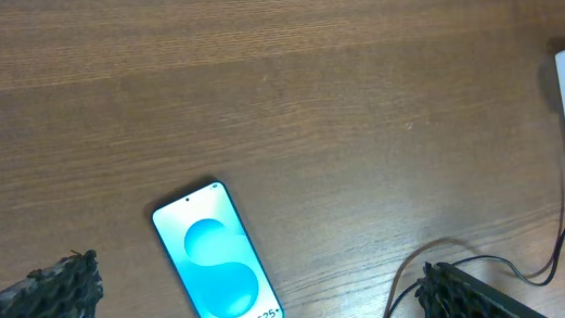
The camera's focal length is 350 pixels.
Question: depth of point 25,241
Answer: 28.9 cm.

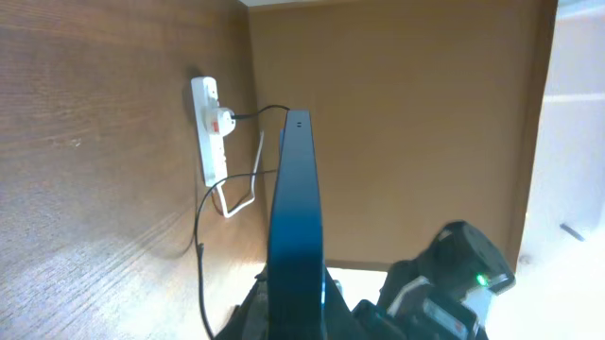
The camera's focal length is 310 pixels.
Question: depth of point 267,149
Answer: 99.3 cm.

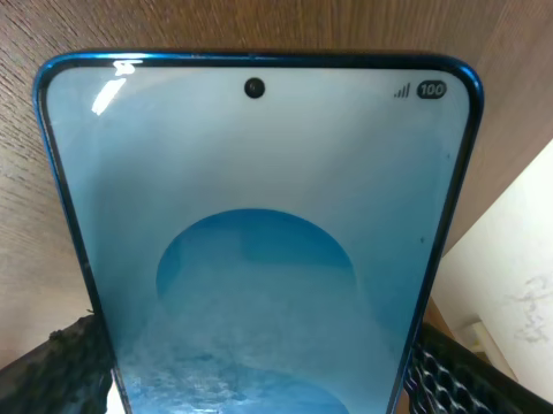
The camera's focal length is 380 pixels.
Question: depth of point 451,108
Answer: 6.4 cm.

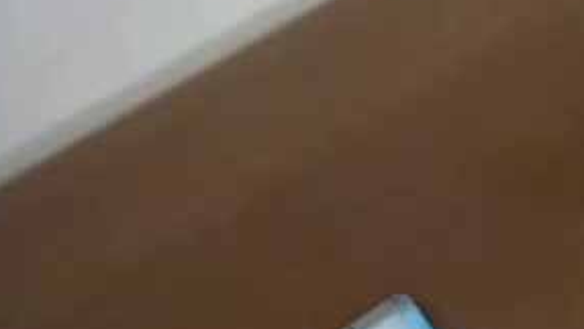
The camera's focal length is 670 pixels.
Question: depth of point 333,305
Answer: 37.7 cm.

